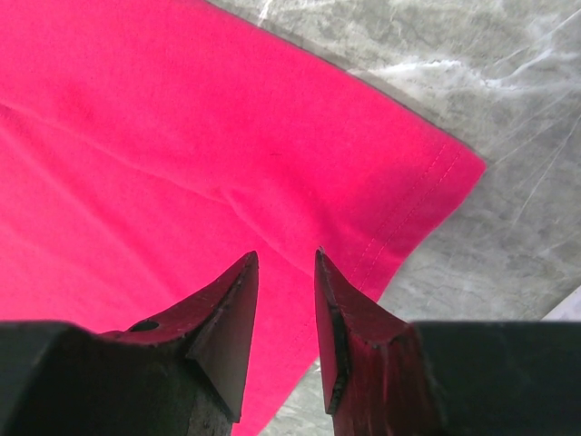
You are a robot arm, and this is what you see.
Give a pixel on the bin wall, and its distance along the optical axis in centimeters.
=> No bin wall in this image.
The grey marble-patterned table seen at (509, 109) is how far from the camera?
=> 15.1 centimeters.
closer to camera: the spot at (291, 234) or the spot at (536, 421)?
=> The spot at (536, 421).
